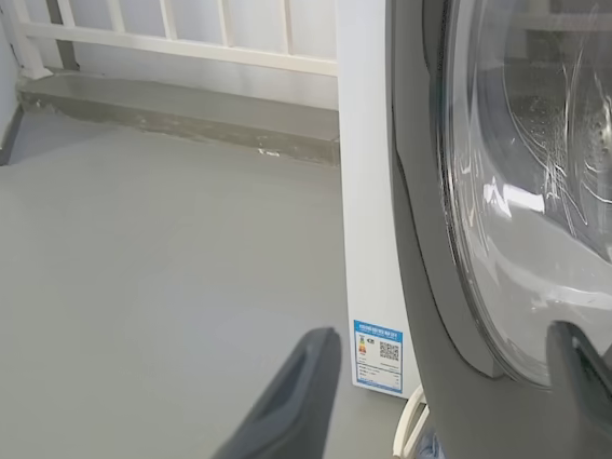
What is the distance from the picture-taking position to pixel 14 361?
2.801ft

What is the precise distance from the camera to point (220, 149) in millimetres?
1521

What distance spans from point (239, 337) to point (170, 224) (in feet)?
1.320

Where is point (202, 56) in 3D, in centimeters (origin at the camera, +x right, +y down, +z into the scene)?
(-26.2, -45.5, 154.5)

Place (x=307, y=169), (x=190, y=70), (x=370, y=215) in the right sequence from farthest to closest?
(x=190, y=70) → (x=307, y=169) → (x=370, y=215)

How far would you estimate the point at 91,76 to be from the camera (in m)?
1.841

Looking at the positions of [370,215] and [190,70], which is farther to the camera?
[190,70]

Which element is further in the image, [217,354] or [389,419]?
[217,354]

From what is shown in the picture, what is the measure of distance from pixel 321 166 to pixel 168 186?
0.347m

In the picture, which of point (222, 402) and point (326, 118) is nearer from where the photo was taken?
point (222, 402)

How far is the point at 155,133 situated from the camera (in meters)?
1.630

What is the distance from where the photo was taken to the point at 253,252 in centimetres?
105.9

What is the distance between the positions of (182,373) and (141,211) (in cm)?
52.2

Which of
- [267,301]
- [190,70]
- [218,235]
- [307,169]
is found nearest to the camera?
[267,301]

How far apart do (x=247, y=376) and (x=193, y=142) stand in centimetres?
93.9

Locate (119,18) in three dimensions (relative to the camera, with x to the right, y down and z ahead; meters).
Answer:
(-0.486, -0.566, 1.627)

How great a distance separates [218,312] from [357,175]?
435 millimetres

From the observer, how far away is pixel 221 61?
4.999ft

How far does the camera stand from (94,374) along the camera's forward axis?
2.673 ft

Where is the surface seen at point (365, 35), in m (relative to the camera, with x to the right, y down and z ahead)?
(0.052, -0.173, 0.485)

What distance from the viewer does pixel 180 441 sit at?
0.692 meters

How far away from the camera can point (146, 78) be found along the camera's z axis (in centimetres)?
176.0

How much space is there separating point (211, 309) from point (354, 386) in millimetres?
292
